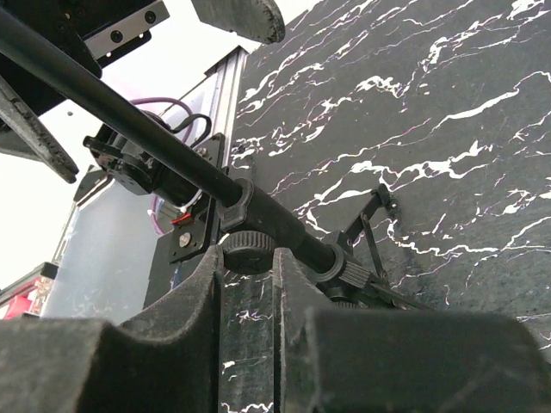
From the lens, point (7, 78) is about 6.1 in away.
Between point (67, 70) and point (306, 183), the nearer to the camera turns out to be point (67, 70).
Looking through the camera, point (513, 102) is about 10.6 in away.
Point (7, 78) lies at a distance from point (513, 102) of about 12.1 in.
In camera coordinates, point (417, 89) has a depth of 13.3 in.
